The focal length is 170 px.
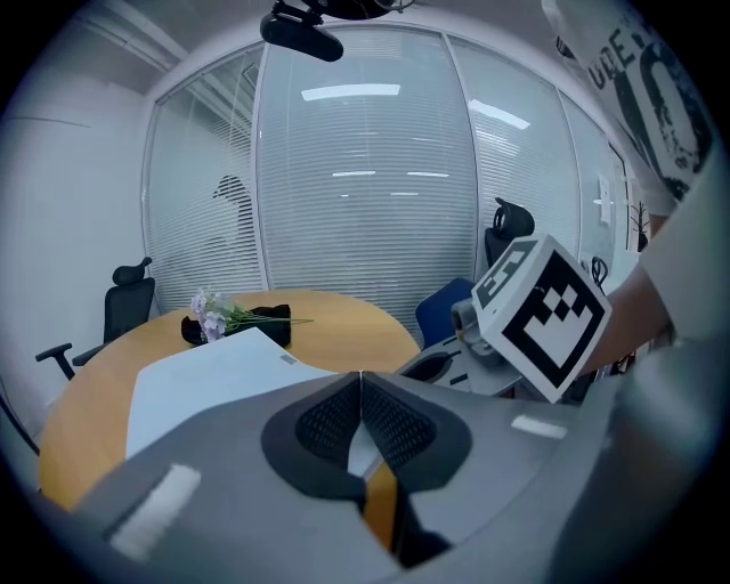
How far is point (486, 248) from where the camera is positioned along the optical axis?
0.55m

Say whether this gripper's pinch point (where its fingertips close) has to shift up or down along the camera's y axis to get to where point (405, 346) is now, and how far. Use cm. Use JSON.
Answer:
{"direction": "down", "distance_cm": 7.0}

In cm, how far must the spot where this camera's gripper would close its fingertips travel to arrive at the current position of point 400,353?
24.5

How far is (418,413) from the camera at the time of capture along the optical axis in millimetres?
59

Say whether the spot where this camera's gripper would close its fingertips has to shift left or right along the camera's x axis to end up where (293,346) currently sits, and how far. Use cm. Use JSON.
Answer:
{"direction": "left", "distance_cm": 15.5}

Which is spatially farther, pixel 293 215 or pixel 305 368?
pixel 293 215

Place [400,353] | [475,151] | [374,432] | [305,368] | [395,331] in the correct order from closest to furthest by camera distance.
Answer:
[374,432]
[305,368]
[400,353]
[395,331]
[475,151]

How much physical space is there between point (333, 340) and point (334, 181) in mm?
685

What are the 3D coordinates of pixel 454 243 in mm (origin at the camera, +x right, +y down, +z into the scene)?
(468, -225, 774)

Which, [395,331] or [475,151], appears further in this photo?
[475,151]

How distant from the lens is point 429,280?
2.706ft

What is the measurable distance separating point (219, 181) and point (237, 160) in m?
0.15

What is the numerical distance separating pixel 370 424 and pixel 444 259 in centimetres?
85.1

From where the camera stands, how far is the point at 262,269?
2.587 feet

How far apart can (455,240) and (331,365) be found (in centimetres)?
80.3

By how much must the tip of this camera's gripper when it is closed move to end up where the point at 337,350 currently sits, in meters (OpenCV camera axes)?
(-0.055, 0.076, 0.233)

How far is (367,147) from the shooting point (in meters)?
0.65

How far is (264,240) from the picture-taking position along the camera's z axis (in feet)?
2.52

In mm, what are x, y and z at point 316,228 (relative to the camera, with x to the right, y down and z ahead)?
(-201, -280, 762)

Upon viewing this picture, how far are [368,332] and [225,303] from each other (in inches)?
13.86

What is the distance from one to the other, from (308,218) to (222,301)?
1.799 feet

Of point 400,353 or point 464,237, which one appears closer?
point 400,353

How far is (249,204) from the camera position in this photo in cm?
70.8

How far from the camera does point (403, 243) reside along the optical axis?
77.9 centimetres

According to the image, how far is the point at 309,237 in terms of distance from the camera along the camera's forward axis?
77.4cm

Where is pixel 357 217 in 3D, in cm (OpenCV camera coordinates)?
(-1.1, -32.6, 74.8)

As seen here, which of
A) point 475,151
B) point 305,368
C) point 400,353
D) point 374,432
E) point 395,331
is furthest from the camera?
point 475,151
